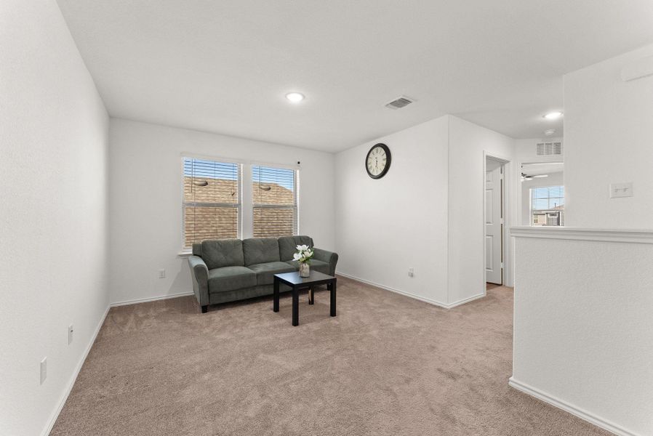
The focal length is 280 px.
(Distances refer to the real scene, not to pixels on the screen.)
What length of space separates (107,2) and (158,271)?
3.36 m

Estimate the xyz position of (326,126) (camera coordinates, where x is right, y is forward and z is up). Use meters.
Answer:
(0.01, 4.24, 1.40)

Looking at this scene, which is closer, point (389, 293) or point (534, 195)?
point (389, 293)

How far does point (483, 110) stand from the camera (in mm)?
3598

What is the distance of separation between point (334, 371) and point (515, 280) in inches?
61.1

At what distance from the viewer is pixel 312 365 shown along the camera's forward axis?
7.52 ft

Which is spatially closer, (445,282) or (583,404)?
(583,404)

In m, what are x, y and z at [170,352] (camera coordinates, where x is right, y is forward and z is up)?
(-1.40, 2.50, -1.21)

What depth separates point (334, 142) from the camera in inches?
204

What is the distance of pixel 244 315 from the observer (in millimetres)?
3455

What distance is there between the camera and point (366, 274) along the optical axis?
512 centimetres

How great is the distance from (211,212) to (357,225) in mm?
2624

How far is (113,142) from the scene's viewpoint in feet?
12.5

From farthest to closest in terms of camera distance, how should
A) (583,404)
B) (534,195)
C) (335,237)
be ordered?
(534,195), (335,237), (583,404)

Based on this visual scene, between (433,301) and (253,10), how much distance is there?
3.80m

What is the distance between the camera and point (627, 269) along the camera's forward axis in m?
1.60

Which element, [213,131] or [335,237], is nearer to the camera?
[213,131]

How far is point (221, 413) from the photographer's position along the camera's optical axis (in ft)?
5.71

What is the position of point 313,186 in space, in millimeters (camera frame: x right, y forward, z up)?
(-261, 5723, 649)

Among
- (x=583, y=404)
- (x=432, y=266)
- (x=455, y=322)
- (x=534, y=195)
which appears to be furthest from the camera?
(x=534, y=195)

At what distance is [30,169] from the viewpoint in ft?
4.69

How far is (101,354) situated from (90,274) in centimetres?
75

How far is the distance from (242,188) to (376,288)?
9.47ft
